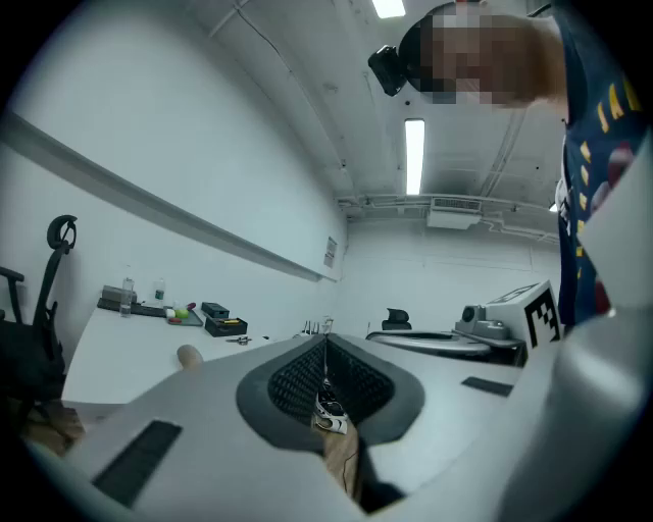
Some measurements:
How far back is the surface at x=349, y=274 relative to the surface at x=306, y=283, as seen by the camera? My estimate is 0.84 m.
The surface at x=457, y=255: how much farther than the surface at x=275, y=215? 0.86 m.
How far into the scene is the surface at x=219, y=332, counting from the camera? Roughly 0.75 m from the viewpoint.
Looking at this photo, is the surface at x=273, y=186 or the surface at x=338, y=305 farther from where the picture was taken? The surface at x=338, y=305, it's more distant.
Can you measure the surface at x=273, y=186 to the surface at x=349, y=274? Roughly 2.38 m.
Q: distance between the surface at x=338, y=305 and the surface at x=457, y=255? About 2.66 m apart.
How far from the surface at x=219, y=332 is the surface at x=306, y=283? Best guess: 1.77 m.
